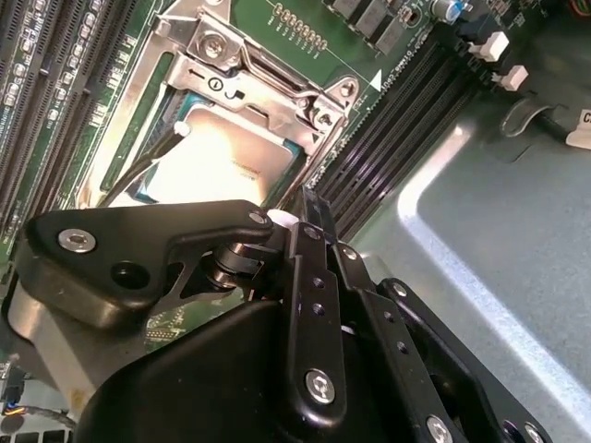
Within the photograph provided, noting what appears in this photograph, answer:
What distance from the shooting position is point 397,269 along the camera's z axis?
0.17m

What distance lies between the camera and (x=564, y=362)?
12.0 cm

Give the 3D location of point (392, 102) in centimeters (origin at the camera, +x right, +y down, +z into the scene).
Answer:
(3.9, -4.7, 14.5)

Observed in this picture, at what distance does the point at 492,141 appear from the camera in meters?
0.16

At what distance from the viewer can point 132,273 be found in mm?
71

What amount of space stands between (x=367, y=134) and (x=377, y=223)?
0.176 ft

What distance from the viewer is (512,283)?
0.14 meters

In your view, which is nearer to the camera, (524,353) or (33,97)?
(33,97)

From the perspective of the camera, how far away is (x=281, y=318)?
0.260 ft

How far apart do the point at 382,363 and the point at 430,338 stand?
3.0 centimetres

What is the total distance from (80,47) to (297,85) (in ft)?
0.21

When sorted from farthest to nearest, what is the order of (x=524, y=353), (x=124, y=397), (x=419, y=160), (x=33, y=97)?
(x=419, y=160) → (x=524, y=353) → (x=33, y=97) → (x=124, y=397)

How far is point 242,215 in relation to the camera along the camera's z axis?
0.348 ft

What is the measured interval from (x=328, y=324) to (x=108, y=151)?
0.09 m

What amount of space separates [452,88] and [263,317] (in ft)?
0.40

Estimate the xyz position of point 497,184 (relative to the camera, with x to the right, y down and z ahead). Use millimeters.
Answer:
(85, -16, 153)

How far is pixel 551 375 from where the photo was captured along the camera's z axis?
121 mm

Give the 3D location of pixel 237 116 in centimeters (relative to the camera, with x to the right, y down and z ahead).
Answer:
(-1.8, -3.4, 11.8)

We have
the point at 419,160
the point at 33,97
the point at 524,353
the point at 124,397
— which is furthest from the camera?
the point at 419,160

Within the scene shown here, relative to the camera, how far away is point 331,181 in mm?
159

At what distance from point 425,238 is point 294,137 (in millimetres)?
81

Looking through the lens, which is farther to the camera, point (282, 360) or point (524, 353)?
point (524, 353)

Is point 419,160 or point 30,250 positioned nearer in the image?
point 30,250
